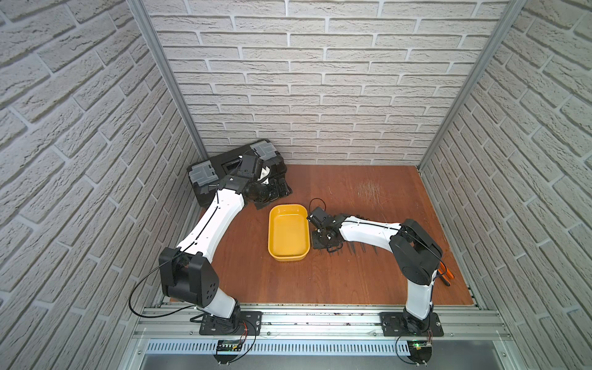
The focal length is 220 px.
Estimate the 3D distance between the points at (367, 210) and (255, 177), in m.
0.606
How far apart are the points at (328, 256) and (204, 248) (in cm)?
57.7
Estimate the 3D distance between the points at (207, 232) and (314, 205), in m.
0.648
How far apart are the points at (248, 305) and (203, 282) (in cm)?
46.6
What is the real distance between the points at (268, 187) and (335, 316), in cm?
51.2
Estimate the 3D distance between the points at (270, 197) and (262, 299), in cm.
38.3
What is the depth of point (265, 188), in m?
0.710
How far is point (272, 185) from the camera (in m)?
0.735
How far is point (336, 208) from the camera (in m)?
1.085
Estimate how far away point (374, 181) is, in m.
1.166
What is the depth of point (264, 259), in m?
0.901
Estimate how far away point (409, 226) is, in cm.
52.6
